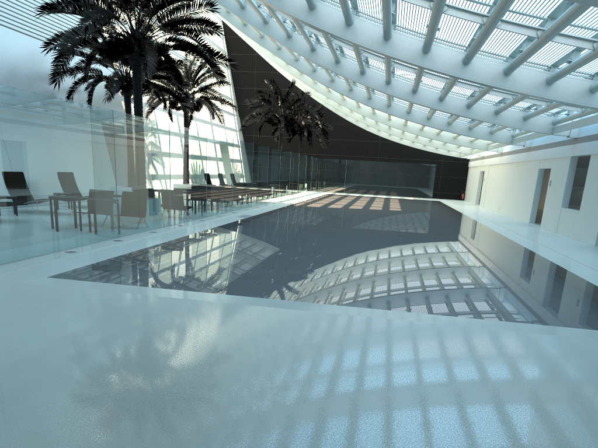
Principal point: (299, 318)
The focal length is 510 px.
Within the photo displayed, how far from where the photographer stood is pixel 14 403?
355cm

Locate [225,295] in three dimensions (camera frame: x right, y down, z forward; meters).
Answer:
(-1.01, -0.32, 6.99)

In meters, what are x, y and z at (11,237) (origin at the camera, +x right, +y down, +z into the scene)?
(-4.55, -1.29, 8.08)

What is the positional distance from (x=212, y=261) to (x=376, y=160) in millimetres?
35450

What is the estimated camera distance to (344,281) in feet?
27.4

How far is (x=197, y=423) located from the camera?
342 centimetres

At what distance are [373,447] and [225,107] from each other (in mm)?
40304

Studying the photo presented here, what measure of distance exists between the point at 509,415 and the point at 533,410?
0.25 m

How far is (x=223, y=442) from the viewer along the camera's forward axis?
3.20m

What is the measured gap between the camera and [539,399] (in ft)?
13.4

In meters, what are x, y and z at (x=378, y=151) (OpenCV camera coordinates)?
(6.47, -13.70, 41.64)

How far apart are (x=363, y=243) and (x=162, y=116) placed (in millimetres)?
19842

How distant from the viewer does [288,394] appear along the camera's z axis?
3.94 meters

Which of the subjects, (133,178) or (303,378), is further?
(133,178)

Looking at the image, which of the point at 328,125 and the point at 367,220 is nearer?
the point at 367,220

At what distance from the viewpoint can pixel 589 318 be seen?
687cm

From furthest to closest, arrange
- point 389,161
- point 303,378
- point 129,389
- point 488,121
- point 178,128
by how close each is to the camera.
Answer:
point 389,161, point 488,121, point 178,128, point 303,378, point 129,389

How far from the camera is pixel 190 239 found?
39.4 ft

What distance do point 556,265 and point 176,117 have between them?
25.0 m

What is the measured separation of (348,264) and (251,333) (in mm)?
4952

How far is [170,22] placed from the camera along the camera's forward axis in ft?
40.2

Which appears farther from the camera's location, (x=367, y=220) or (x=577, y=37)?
(x=367, y=220)

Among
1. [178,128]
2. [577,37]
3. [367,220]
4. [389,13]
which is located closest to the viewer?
[577,37]
